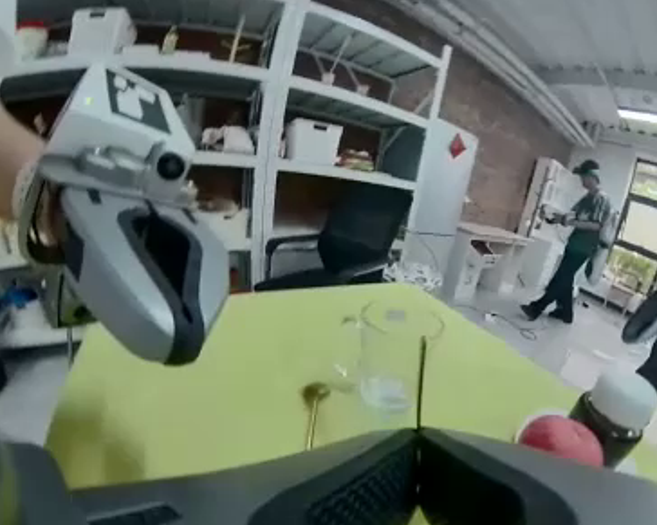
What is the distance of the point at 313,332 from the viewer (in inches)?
15.15

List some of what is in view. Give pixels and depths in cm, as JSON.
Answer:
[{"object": "cup", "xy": [388, 352], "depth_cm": 21.5}]

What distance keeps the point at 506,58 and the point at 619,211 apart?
3073 millimetres

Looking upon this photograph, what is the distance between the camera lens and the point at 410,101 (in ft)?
7.021

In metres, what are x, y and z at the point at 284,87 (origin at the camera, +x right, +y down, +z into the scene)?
(-0.246, -0.819, 1.237)

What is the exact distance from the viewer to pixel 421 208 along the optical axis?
6.009 feet

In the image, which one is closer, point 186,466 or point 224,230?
point 186,466

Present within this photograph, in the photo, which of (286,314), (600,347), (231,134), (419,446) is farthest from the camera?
(600,347)

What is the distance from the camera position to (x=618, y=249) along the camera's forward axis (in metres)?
2.668

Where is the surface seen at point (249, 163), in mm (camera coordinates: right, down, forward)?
(-380, -462, 1309)

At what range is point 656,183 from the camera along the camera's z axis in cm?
209.0

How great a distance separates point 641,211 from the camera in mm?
2327

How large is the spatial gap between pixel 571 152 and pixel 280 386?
17.979ft

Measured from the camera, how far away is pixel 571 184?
10.390ft

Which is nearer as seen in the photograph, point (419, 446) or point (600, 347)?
point (419, 446)

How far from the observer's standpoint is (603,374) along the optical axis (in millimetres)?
145

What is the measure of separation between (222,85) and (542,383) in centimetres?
181.1

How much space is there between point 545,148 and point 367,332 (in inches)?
177.10
